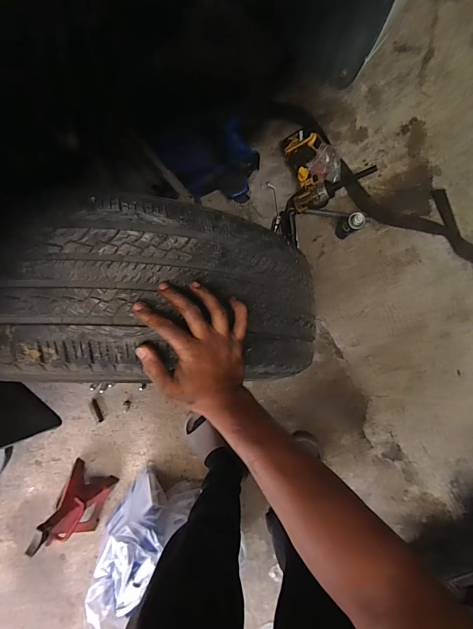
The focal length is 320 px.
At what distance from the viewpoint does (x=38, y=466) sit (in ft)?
3.65

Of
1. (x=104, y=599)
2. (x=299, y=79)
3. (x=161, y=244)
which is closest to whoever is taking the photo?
(x=161, y=244)

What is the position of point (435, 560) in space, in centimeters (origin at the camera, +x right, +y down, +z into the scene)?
(72.0, 89.3, 120.1)

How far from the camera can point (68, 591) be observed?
1091 mm

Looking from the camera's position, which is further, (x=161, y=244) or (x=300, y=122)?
(x=300, y=122)

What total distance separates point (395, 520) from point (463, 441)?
13.69 inches

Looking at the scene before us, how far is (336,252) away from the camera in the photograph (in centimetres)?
110.3

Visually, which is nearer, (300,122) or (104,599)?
(104,599)

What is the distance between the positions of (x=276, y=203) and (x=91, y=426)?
1004 mm

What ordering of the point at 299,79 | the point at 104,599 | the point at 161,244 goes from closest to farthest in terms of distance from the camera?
the point at 161,244 < the point at 104,599 < the point at 299,79

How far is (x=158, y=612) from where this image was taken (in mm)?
502

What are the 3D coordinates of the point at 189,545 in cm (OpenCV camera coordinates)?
(-9.0, 43.4, 61.2)

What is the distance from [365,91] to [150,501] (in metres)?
1.52

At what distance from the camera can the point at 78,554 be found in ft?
3.58

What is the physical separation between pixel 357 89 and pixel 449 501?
1.43 meters

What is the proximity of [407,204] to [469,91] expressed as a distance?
1.451 feet

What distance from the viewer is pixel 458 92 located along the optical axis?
110.2 centimetres

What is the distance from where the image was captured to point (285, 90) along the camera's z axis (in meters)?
1.07

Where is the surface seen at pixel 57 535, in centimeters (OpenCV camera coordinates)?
(-50.6, 62.6, 91.4)

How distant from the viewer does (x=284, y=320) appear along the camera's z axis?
48.9 centimetres

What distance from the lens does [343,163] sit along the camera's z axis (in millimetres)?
1108

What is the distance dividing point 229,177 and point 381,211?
0.55m

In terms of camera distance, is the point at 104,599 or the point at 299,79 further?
the point at 299,79
